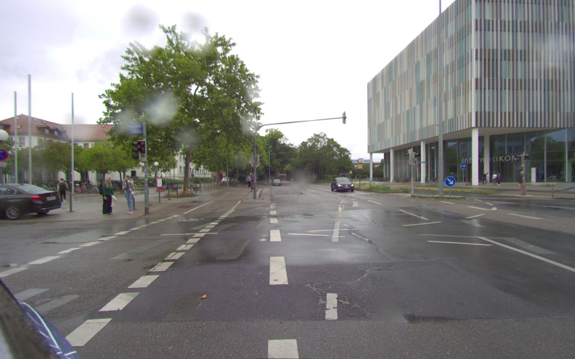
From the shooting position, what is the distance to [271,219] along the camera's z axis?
9817mm

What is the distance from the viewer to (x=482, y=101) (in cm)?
4217

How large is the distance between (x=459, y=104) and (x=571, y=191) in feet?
86.0

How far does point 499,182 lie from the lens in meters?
40.9

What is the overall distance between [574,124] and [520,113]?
7.78m

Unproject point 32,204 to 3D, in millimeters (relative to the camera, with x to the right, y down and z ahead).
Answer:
(-10109, 1028, 12072)

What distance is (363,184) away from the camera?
105 ft

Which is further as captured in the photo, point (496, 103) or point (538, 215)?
point (496, 103)

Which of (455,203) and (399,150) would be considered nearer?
(455,203)

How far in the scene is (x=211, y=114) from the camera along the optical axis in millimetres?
19841

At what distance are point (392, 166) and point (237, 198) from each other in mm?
58041

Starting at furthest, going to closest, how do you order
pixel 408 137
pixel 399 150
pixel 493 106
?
pixel 399 150 > pixel 408 137 > pixel 493 106

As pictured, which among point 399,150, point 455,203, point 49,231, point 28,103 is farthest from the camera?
point 399,150

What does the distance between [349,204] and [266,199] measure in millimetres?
7823

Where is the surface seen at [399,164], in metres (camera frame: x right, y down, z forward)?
(29.75, -3.57, 76.68)

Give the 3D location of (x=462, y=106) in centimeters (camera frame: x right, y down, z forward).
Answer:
(2692, -1052, 4490)

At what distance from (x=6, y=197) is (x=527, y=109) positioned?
56.0 metres

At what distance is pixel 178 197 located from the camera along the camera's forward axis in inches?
826

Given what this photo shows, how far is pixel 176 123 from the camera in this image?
17.8 metres

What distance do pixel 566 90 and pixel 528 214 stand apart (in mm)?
48538

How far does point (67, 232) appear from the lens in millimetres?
8457

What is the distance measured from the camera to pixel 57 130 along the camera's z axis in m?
74.4

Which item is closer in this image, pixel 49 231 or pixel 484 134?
pixel 49 231
